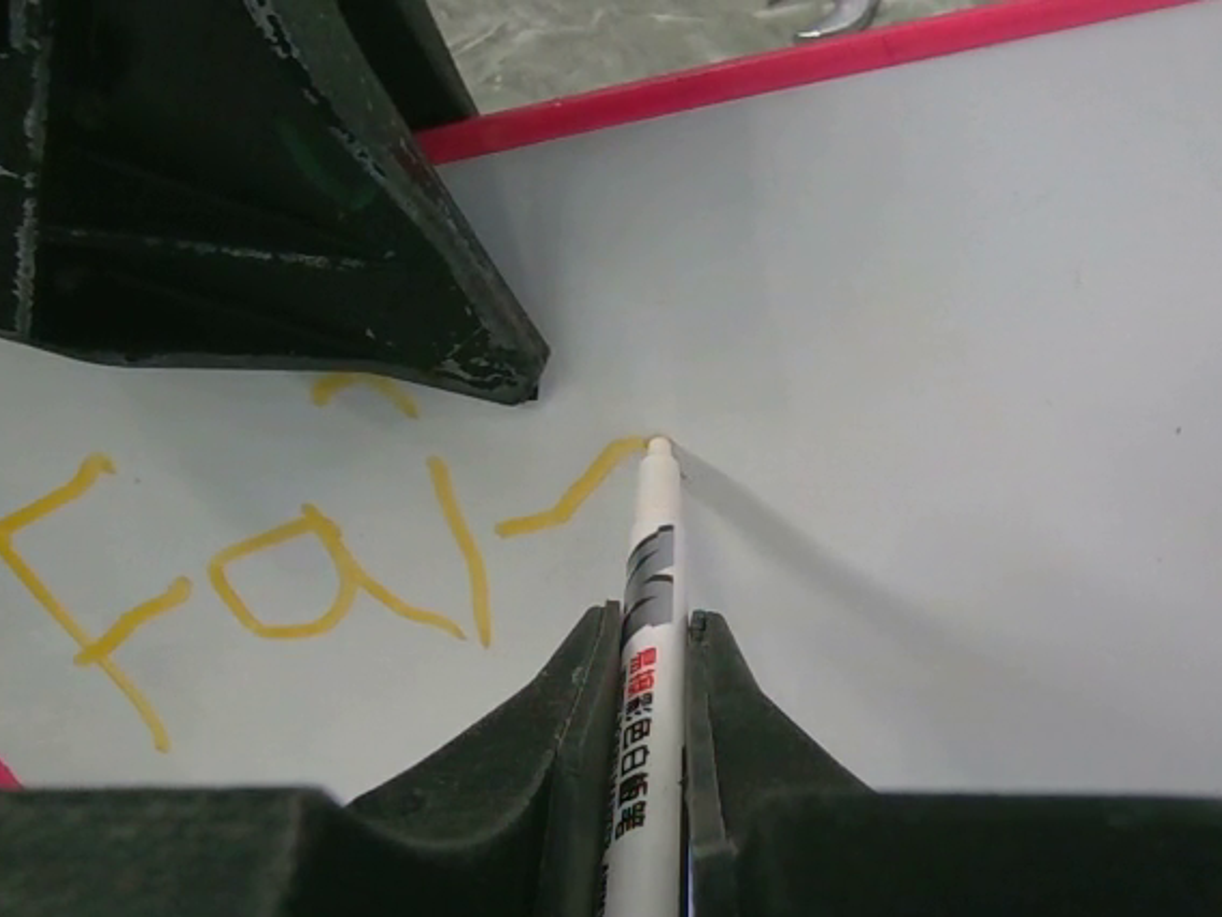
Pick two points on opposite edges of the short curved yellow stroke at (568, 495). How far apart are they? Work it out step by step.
Physical size ≈ 3.4 cm
Edges: (516, 534), (646, 440)
Size in pixels = √((646 − 516)² + (534 − 440)²) = 160 px
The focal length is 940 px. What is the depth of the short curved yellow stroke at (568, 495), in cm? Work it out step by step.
Distance = focal length × physical size ÷ size in pixels = 940 × 3.4 ÷ 160 = 20.0 cm
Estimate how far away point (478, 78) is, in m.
0.407
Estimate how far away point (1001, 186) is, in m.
0.160
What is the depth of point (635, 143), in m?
0.155
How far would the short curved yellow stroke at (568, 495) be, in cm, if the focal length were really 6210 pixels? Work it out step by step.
Distance = focal length × physical size ÷ size in pixels = 6210 × 3.4 ÷ 160 = 132.0 cm
